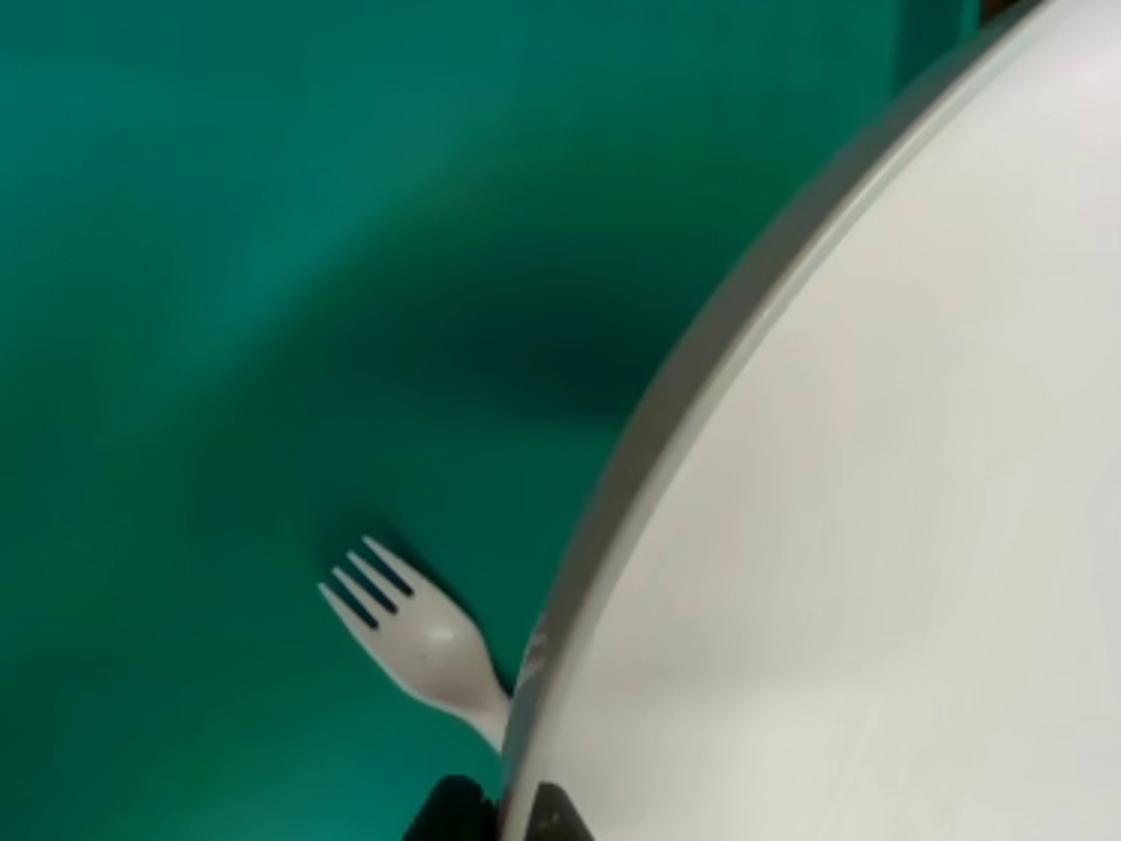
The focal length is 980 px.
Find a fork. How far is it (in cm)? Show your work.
Location: (401, 614)
Endpoints: (395, 678), (460, 613)
Apparent span = √((460 − 395)² + (678 − 613)²) = 92 px
True span ≈ 2.4 cm
Depth = focal length × true span ÷ apparent span = 980 × 2.4 ÷ 92 = 25.6 cm
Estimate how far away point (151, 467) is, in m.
0.235
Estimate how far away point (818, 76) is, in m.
0.274
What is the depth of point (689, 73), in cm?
26.2
